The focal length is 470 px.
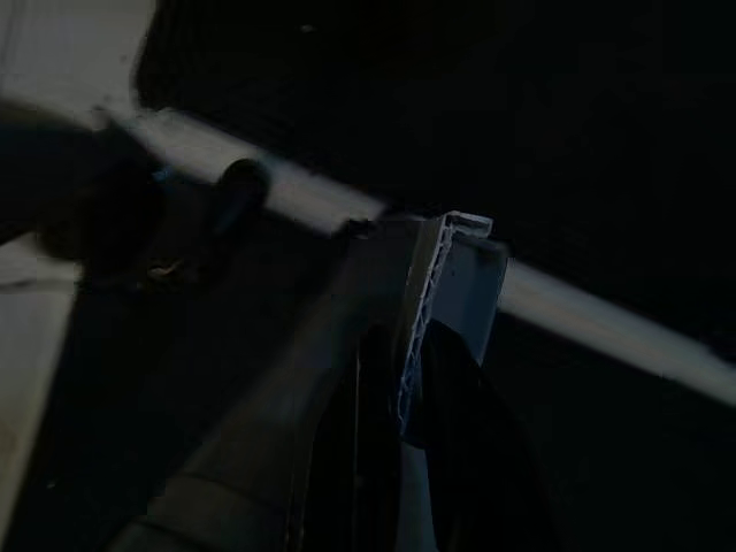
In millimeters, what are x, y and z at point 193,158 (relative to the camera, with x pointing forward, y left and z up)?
(620, 237, 142)

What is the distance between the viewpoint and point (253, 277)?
628 millimetres

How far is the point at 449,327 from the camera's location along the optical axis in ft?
0.336

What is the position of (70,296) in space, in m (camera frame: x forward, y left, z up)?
(0.638, 0.416, -0.044)

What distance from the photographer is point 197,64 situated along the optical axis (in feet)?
2.005

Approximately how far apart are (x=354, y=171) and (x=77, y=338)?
45.2 cm

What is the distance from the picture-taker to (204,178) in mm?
620

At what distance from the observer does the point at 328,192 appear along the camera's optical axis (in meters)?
0.620

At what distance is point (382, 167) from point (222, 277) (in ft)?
0.857

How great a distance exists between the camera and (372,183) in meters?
0.619

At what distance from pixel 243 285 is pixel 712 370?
0.683 metres

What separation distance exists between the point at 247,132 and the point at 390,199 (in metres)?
0.208

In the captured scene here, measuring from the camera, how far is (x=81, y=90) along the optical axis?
623 millimetres

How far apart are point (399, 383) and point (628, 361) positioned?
0.687m

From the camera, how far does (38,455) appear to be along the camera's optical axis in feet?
2.241

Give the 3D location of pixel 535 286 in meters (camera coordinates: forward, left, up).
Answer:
(0.643, -0.227, -0.031)

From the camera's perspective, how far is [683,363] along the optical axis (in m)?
0.673

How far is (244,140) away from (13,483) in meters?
0.620
